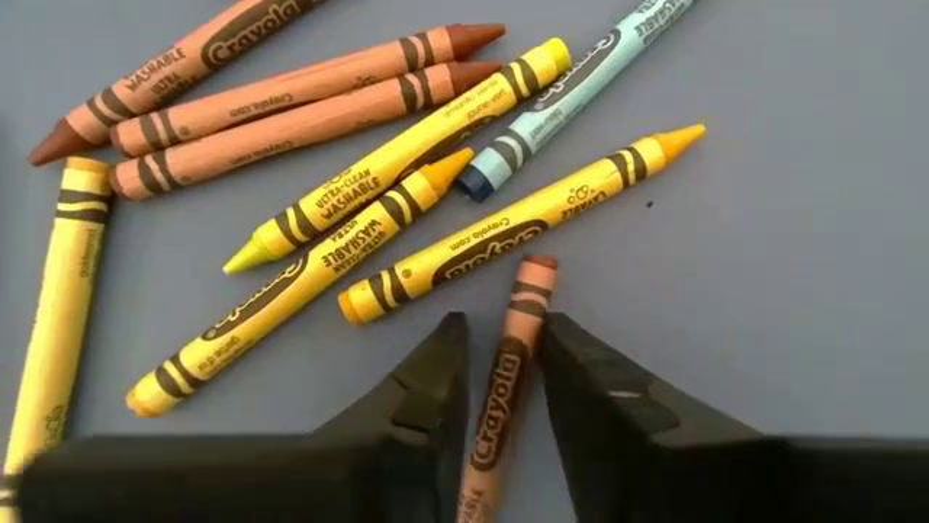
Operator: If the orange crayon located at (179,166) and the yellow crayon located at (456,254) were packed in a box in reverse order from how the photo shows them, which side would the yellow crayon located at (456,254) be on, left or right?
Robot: Left
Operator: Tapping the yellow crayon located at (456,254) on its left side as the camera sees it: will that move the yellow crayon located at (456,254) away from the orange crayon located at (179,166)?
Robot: Yes
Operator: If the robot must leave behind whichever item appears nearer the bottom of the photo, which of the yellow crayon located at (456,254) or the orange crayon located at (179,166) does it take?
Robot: The orange crayon
